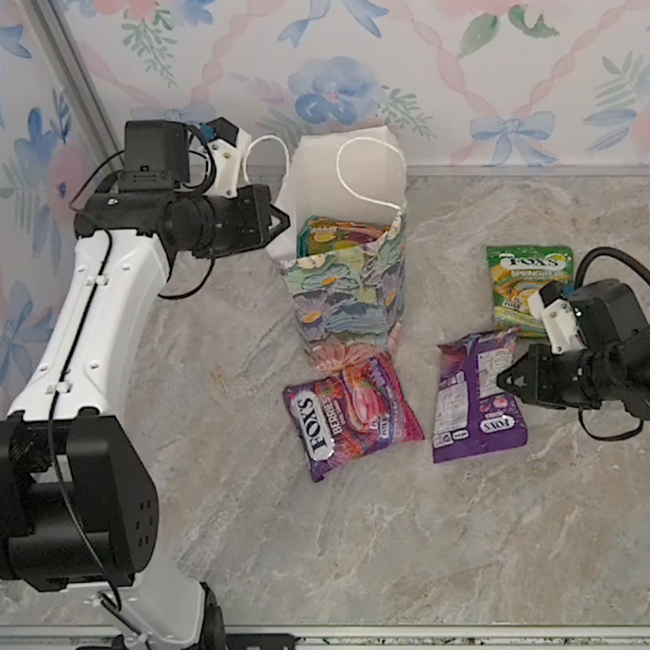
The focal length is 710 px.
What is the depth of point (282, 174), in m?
0.853
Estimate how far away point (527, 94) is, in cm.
115.2
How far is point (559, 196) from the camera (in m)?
1.206
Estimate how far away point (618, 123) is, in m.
1.189
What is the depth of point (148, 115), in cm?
118.2
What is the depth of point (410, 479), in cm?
89.3
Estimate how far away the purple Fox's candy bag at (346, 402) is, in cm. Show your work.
True size: about 14.2 cm
Edges: (295, 421), (397, 382)
Size in the image = sqrt((397 - 295)^2 + (421 - 382)^2) = 109 px
Distance = focal length * true size / size in the image = 710 * 14.2 / 109 = 92.5 cm
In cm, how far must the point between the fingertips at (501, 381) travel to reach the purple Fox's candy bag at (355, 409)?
19.2
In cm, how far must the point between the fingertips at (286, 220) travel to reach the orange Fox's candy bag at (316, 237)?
13.4
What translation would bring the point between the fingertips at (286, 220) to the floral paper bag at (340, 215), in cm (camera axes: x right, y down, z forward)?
4.8, -1.2, 15.6
